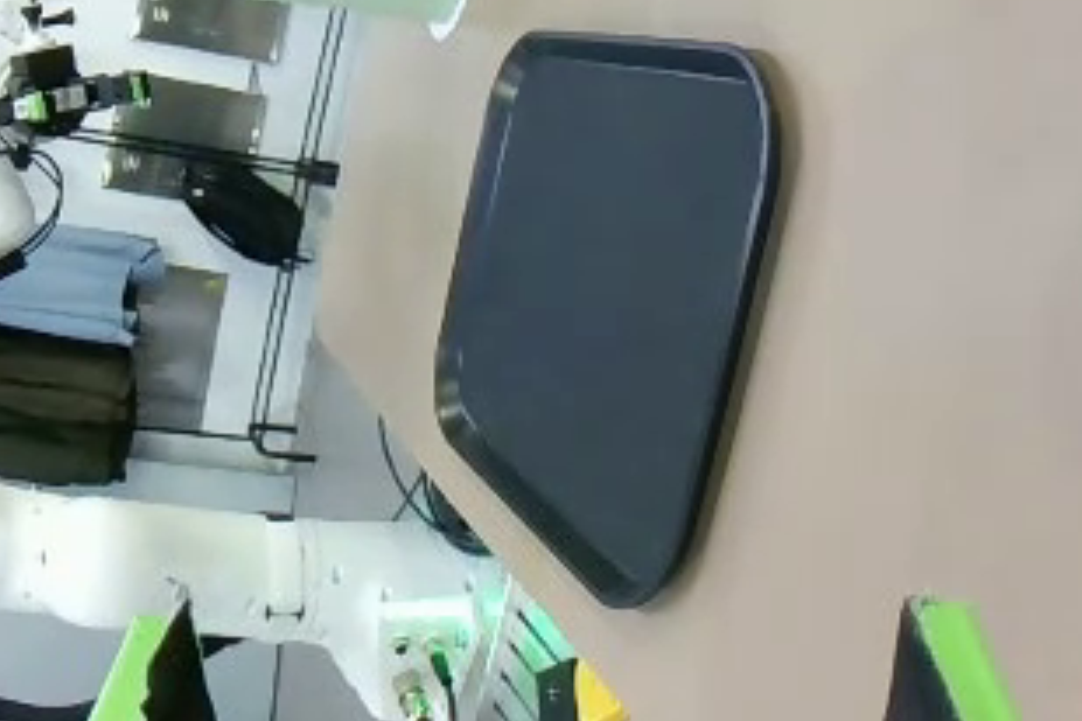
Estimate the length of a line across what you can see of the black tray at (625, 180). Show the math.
True size: about 26.4 cm
Opposite edges: (548, 544), (656, 41)
Apparent size = sqrt((656 - 548)^2 + (544 - 41)^2) = 514 px
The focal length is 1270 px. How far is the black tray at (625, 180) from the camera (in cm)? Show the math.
Distance from the camera = focal length * true size / apparent size = 1270 * 26.4 / 514 = 65.2 cm
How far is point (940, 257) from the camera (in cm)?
42.3
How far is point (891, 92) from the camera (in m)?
0.460
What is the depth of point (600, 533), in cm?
61.9
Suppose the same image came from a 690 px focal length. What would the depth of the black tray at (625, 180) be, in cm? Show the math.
Distance from the camera = focal length * true size / apparent size = 690 * 26.4 / 514 = 35.4 cm
